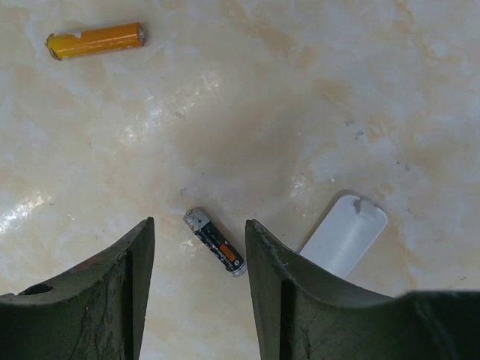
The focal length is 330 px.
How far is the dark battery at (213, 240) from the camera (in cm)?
17.7
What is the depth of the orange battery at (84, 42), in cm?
15.2
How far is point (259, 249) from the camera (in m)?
0.111
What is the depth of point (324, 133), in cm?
15.1
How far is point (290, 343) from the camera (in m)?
0.072
